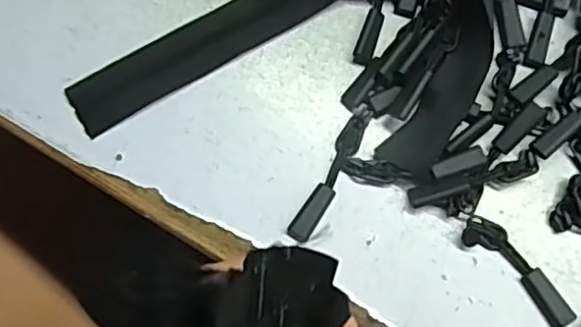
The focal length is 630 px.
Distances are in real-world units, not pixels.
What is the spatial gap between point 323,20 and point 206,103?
6.4 cm

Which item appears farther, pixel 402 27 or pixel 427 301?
pixel 402 27

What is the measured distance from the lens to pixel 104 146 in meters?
0.27

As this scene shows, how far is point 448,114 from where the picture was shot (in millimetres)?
253

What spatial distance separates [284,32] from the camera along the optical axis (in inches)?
11.07

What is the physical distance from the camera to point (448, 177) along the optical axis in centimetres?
25.4

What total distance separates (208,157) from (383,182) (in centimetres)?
7.5

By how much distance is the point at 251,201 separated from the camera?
26.2cm

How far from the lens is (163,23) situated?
0.28 metres

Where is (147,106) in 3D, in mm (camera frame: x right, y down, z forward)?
(-62, -25, 275)

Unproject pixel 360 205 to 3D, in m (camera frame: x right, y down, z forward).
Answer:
(0.029, 0.017, 0.261)

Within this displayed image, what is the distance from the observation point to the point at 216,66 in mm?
279

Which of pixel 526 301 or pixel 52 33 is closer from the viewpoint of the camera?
pixel 526 301

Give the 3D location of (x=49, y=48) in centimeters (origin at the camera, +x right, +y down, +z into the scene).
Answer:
(-10.7, -5.1, 28.1)

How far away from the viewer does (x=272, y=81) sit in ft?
0.91

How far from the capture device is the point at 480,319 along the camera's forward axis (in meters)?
0.25

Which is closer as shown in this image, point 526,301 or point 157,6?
point 526,301

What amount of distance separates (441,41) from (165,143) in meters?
0.12

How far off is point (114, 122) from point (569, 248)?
19.7 centimetres

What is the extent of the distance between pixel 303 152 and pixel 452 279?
0.260ft
